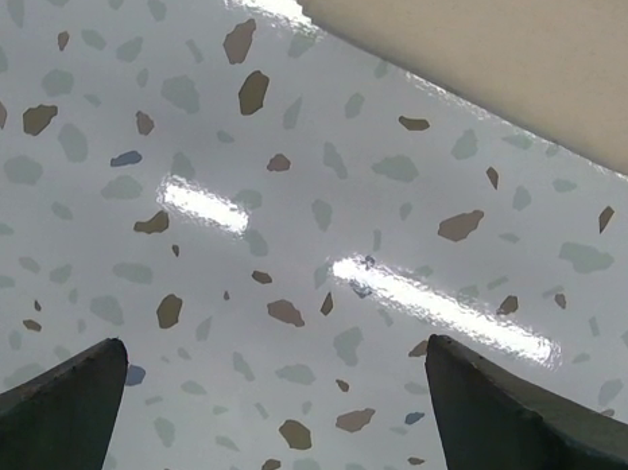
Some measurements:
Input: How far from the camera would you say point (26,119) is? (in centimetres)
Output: About 25.3 centimetres.
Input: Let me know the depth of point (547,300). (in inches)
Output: About 10.2 inches.
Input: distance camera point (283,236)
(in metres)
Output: About 0.259 metres.
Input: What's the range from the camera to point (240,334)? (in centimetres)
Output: About 27.3 centimetres.
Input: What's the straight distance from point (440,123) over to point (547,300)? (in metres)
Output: About 0.103 metres.
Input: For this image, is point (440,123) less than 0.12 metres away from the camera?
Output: No.
